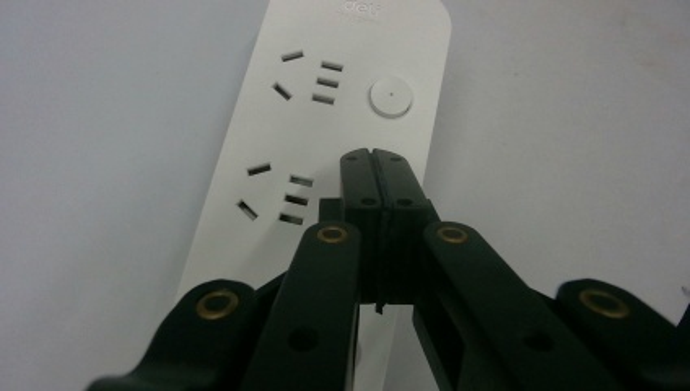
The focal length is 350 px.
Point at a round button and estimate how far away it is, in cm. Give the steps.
Position in the image: (391, 92)
Edge pixels: (376, 82), (406, 112)
Size in pixels = √((406 − 376)² + (112 − 82)²) = 42 px
Physical size ≈ 1.5 cm
Distance from the camera = focal length × physical size / size in pixels = 350 × 1.5 / 42 = 12.5 cm
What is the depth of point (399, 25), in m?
0.129
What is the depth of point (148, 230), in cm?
14.1
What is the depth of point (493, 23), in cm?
16.6
